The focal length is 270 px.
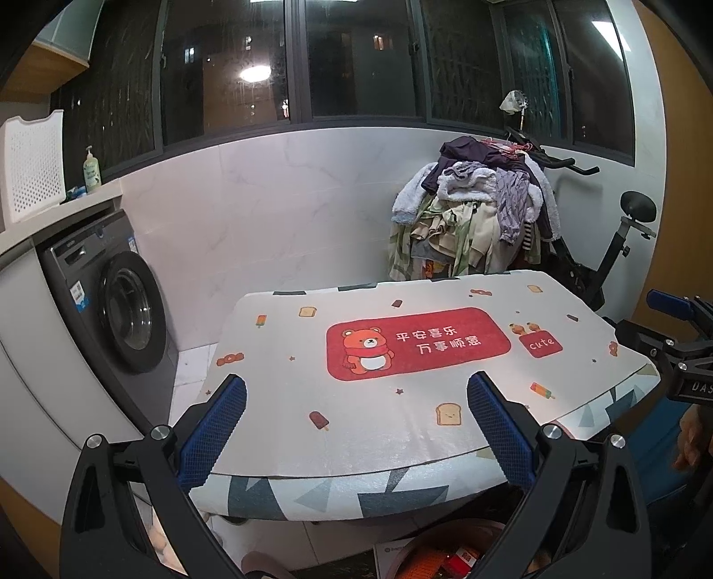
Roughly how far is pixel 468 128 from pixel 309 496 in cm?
191.0

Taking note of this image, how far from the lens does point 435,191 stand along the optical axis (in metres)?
1.094

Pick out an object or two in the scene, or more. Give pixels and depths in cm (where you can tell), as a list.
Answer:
- table mat (276, 356): 52.9 cm
- exercise bike (624, 250)
- grey washing machine (120, 312): 85.6 cm
- soap bottle (92, 172)
- round bin (481, 532)
- white basket (31, 174)

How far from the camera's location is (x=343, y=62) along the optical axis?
1.089 metres

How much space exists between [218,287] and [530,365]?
51.83 inches

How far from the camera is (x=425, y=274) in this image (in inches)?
48.26

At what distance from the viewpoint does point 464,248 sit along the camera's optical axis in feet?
3.224

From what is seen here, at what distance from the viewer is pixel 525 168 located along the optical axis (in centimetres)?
90.1

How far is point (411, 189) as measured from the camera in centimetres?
123.4

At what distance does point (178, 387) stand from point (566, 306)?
159.3cm

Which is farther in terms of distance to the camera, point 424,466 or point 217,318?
point 217,318

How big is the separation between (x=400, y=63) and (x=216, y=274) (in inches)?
62.90

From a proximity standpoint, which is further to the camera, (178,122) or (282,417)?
(178,122)

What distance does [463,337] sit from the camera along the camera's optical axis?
54.7 cm

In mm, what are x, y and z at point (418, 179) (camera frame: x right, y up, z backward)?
(305, 560, -1211)

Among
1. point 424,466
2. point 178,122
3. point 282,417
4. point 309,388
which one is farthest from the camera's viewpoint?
point 178,122

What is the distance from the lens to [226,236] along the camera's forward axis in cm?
116.1

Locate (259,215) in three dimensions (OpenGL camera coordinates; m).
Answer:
(-0.442, 0.372, -1.176)
